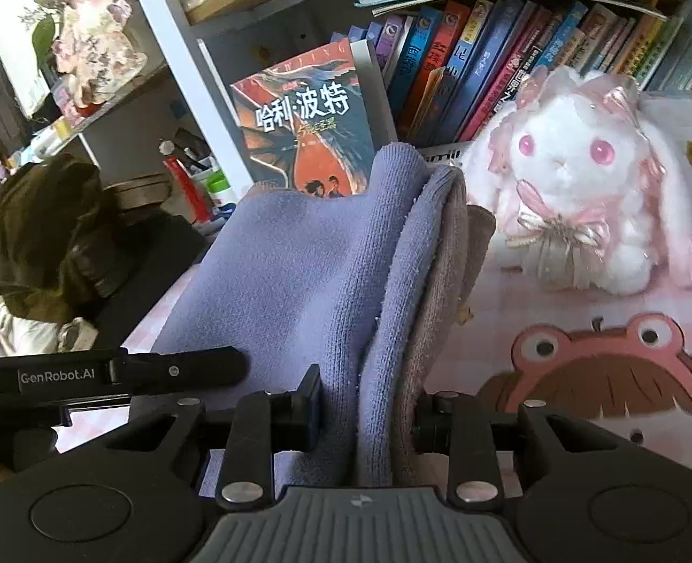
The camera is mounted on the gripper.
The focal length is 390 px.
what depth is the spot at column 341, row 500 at 55 mm
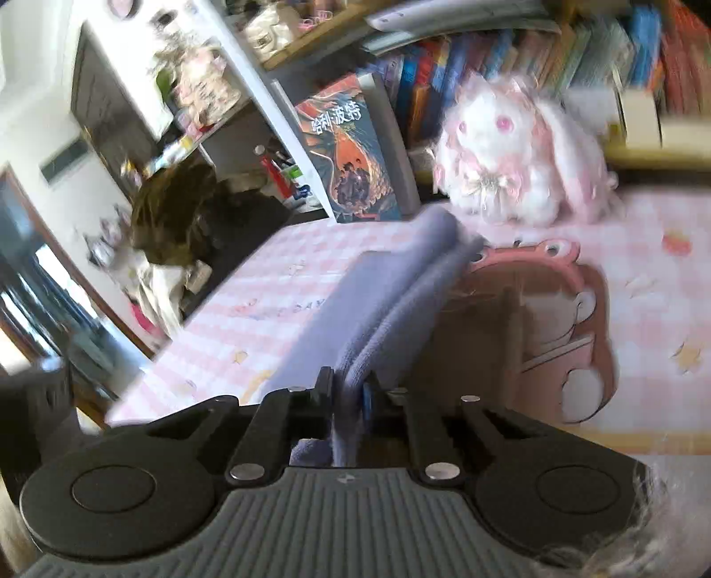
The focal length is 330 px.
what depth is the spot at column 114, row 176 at 2000 mm
